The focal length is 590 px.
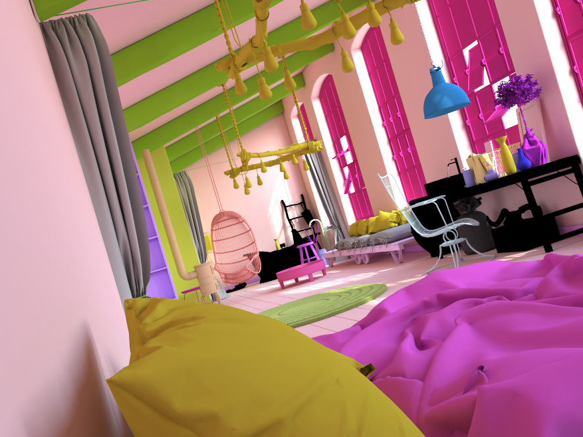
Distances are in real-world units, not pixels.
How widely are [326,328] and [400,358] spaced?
3.33 m

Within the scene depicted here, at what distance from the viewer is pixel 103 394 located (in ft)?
5.36

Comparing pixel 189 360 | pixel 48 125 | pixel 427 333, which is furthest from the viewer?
pixel 48 125

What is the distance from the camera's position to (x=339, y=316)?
550 cm

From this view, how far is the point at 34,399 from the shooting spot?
87 centimetres

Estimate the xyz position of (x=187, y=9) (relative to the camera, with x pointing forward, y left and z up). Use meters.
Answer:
(5.86, 1.02, 2.05)

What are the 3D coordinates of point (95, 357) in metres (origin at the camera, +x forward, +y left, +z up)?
(1.70, 0.57, -0.41)

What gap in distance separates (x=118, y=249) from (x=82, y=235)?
1.45 meters

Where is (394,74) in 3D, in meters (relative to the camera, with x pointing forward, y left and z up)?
(8.92, -1.54, 2.15)

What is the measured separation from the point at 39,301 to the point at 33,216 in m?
0.31

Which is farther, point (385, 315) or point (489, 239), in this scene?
point (489, 239)

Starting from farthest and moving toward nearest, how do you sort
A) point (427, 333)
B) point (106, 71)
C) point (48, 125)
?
point (106, 71) > point (48, 125) > point (427, 333)

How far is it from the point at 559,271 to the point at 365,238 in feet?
25.3

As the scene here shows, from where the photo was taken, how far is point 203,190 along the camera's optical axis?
558 inches

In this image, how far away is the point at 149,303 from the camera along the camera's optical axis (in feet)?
5.11

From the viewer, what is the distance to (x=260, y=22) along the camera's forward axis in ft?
13.8

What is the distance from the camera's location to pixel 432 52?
7.90 meters

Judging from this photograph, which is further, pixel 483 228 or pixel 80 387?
pixel 483 228

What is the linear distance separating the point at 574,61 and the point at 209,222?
967 cm

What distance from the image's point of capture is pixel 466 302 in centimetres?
227

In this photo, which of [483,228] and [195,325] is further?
[483,228]

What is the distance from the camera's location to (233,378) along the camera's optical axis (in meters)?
0.90

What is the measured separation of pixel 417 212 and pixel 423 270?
126 centimetres
